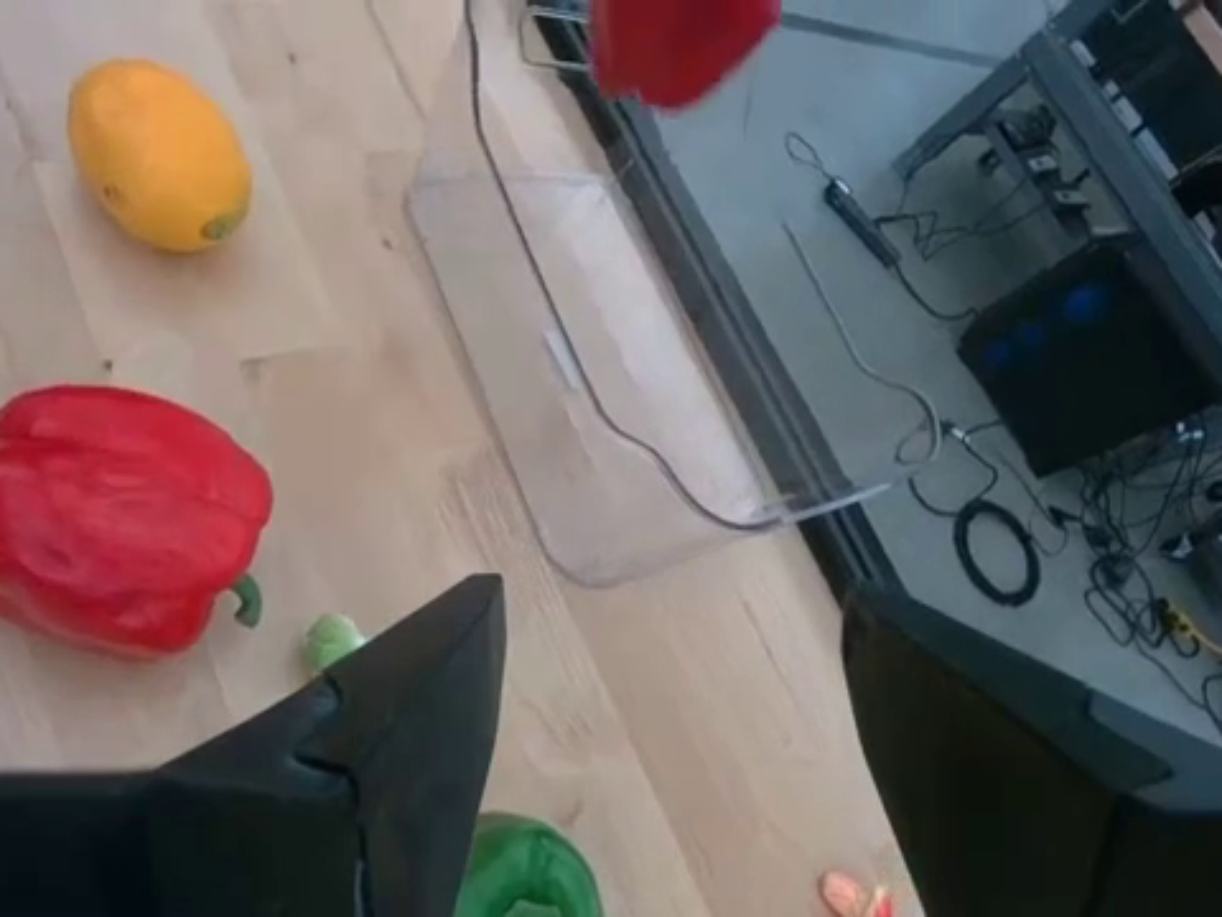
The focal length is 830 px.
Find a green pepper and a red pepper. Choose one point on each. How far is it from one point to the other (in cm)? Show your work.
Green pepper: at (528, 877), depth ≈ 23.9 cm
Red pepper: at (103, 508), depth ≈ 22.2 cm
Gap in the image plane ≈ 15.7 cm
Depth gap = 23.9 - 22.2 = 1.7 cm
Straight-line distance = sqrt(gap in the image plane^2 + depth gap^2) = sqrt(15.7^2 + 1.7^2) = 15.8 cm
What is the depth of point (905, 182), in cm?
269.0
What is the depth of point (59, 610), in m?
0.222
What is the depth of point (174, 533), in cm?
23.0
